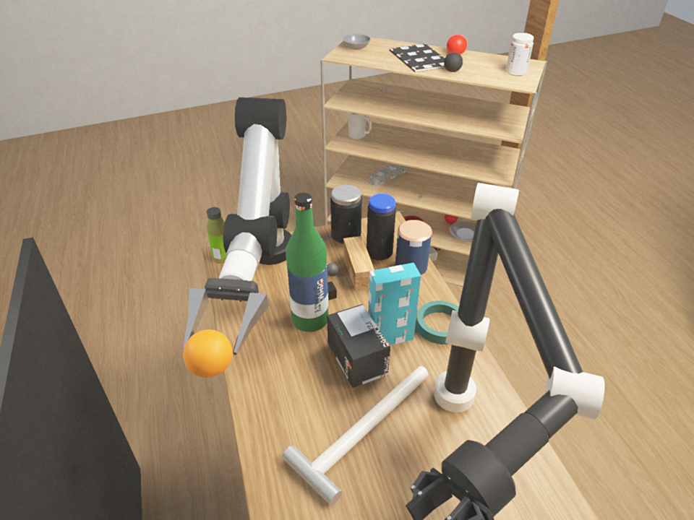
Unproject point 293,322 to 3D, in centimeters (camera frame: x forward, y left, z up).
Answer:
(113.4, 10.8, -12.7)

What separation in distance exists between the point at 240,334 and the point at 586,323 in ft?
6.00

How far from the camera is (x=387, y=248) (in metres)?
1.27

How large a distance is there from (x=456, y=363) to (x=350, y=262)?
14.97 inches

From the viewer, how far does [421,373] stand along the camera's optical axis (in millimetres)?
1019

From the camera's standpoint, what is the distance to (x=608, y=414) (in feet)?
6.52

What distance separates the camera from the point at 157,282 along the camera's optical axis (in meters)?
2.50

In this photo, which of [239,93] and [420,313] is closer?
[420,313]

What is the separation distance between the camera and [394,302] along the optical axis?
1.02 metres

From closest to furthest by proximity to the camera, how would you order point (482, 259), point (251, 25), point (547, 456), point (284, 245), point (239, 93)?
point (482, 259) → point (547, 456) → point (284, 245) → point (251, 25) → point (239, 93)

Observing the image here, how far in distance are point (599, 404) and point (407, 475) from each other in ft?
1.15

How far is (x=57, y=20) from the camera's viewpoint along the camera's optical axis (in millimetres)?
3221

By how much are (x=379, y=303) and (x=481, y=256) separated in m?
0.24

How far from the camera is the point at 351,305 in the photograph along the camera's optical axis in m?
1.19

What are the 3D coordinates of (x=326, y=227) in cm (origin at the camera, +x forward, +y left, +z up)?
(139.3, 5.1, 8.2)

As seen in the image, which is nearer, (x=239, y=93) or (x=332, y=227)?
(x=332, y=227)

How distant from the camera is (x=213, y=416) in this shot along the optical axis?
6.487 ft
